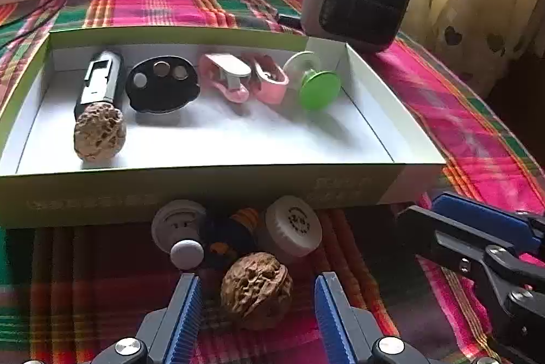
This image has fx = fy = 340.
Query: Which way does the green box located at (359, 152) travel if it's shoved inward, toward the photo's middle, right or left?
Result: Left.
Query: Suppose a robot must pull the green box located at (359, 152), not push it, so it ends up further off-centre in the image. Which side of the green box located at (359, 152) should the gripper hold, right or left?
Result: Right.
